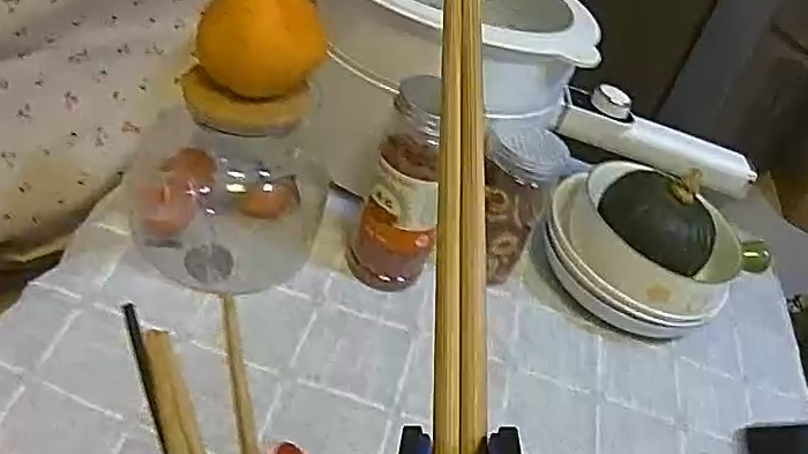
Should a person facing the camera turn left to look at the dark green squash?
yes
Suppose a robot drags the dark green squash a little to the left. Relative to the image, is that toward the centre or away from the centre?
toward the centre
